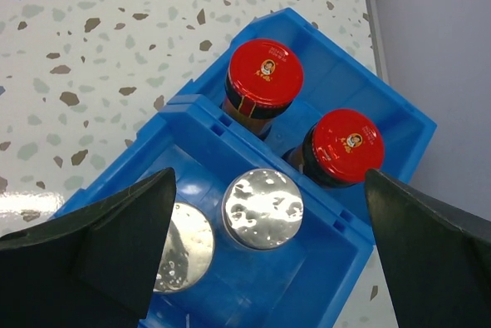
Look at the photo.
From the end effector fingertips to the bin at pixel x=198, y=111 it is six inches.
